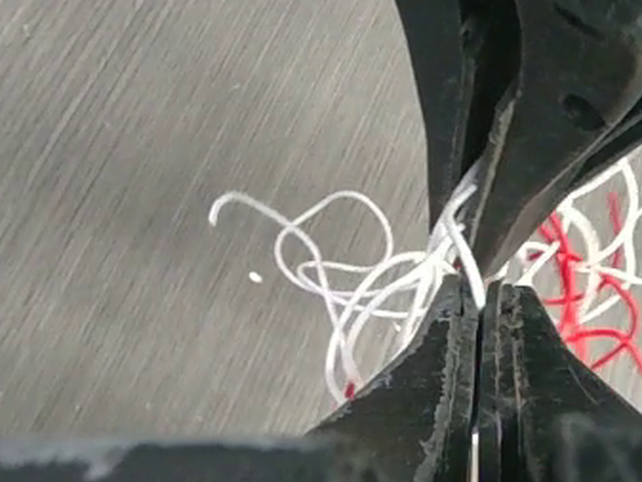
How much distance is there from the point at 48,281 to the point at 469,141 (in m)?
0.218

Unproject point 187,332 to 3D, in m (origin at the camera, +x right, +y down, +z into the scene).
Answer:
(-0.048, 0.035, 0.338)

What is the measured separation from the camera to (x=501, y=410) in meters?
0.085

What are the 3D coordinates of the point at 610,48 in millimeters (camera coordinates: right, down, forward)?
(35, -23, 94)

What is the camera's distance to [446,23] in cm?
13.4

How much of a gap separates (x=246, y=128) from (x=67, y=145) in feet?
0.222

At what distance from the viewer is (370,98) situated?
37.3cm

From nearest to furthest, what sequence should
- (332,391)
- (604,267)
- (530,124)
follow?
(530,124)
(332,391)
(604,267)

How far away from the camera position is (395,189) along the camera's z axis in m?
0.365

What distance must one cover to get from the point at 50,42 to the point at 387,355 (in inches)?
7.25

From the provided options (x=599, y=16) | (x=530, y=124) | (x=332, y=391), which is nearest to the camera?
(x=599, y=16)

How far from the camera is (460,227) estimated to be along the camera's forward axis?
0.177 meters

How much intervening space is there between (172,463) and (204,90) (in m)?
0.335

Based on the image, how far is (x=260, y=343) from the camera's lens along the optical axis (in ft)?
1.120

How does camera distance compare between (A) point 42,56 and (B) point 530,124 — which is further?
(A) point 42,56

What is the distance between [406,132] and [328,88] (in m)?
0.040

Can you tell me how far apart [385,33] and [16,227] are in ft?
0.567

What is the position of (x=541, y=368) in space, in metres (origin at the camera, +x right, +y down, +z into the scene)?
(0.026, 0.015, 0.097)

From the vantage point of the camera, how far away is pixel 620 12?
0.282 ft

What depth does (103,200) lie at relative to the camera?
0.343 m

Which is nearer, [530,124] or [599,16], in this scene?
[599,16]

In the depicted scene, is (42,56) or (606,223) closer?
(42,56)

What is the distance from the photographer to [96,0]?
36.0 cm
